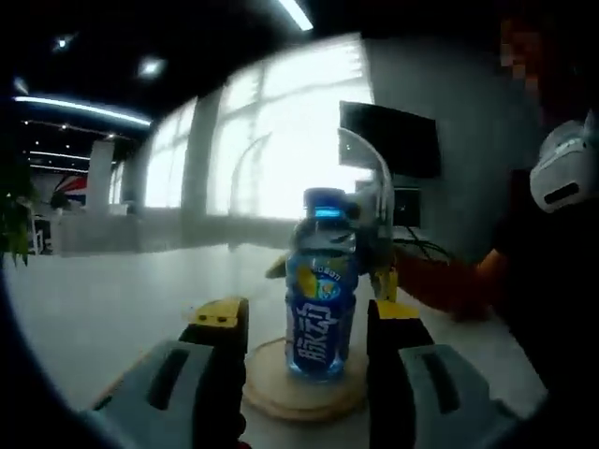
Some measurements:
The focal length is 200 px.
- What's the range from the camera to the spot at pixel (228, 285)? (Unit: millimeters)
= 491
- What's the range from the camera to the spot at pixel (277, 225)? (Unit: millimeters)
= 1683
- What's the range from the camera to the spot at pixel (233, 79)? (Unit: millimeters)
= 2111
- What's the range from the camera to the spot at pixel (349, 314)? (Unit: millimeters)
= 170
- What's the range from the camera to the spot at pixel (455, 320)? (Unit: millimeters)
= 268
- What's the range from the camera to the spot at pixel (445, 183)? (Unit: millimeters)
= 1036
